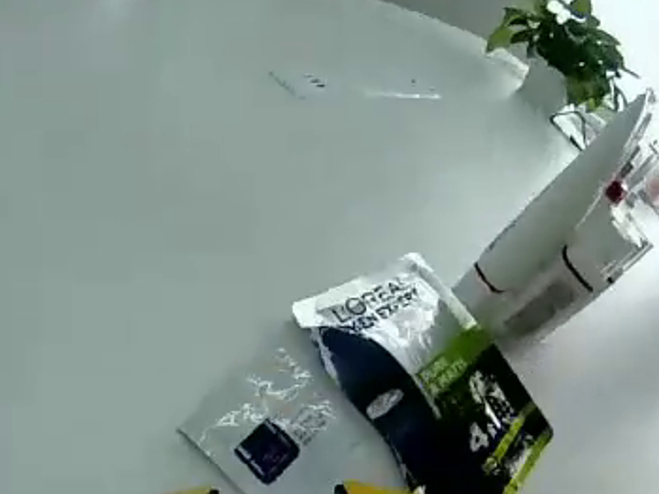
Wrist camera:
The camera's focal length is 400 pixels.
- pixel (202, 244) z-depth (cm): 21.2
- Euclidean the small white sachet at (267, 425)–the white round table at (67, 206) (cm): 16.5
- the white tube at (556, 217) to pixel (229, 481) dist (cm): 20.3
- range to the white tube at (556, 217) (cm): 18.8
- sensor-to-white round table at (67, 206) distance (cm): 19.3
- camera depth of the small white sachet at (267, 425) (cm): 16.0
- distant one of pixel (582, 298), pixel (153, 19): pixel (153, 19)
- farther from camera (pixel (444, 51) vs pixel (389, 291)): pixel (444, 51)
